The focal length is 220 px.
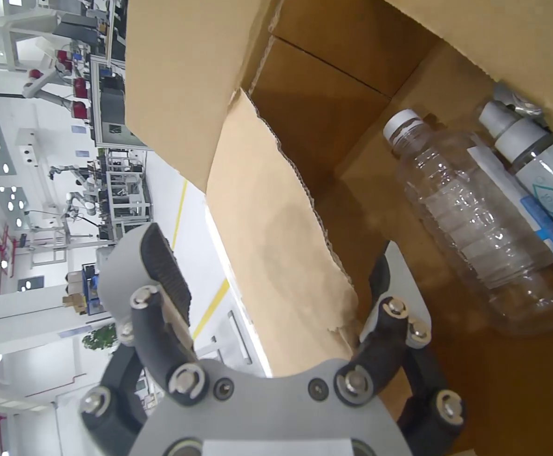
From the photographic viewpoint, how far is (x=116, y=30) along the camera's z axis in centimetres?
207.3

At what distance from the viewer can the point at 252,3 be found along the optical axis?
0.411 feet

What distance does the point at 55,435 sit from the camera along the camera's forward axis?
180.08 inches

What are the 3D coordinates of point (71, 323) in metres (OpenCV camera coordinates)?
(-4.857, 2.258, 4.890)

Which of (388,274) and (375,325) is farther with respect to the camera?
(388,274)

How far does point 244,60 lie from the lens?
0.480ft

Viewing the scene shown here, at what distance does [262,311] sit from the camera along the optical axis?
0.16 meters

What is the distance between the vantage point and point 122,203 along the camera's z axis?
4098mm

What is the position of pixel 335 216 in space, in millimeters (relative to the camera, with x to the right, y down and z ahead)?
(78, -15, 297)

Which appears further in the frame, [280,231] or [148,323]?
[280,231]

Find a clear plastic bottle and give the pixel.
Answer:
[468,225]

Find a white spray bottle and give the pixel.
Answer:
(539, 166)

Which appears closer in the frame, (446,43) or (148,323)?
(148,323)

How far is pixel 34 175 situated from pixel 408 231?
8.05 metres

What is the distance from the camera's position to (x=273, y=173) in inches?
5.16

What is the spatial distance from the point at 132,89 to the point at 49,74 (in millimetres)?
3836

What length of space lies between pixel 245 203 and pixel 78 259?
6.69 m

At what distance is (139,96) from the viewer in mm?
201

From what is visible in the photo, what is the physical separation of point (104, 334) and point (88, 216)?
10.312 feet
